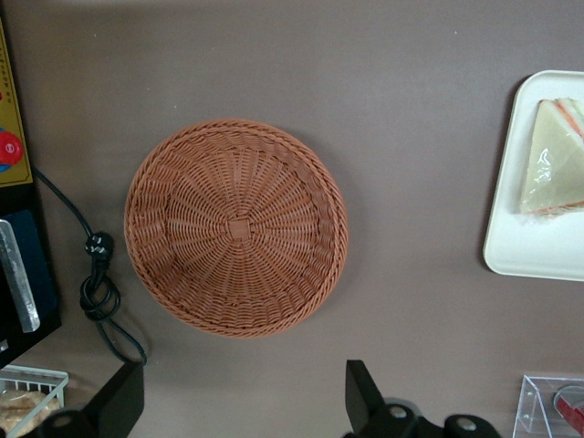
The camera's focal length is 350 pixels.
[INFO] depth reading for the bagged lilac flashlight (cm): not in view
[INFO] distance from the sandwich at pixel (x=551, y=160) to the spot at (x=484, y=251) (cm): 14.3
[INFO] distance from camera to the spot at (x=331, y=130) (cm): 47.2
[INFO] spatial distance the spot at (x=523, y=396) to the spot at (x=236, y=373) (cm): 44.6
